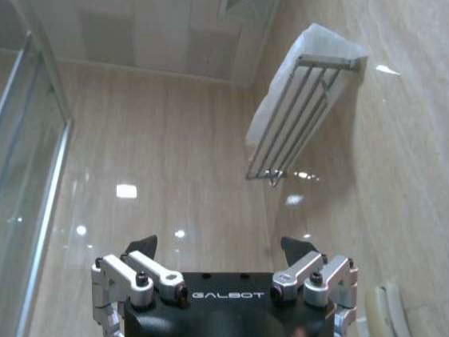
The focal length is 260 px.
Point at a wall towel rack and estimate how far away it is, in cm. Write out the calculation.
Pixel: (299, 114)
Opposite edges: (249, 179), (332, 57)
Apparent size = sqrt((332 - 249)^2 + (179 - 57)^2) = 148 px
Real size: about 56.5 cm
Depth = focal length * real size / apparent size = 260 * 56.5 / 148 = 99.3 cm
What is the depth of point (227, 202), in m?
1.389
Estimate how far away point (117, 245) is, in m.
1.186
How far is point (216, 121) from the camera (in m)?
1.615
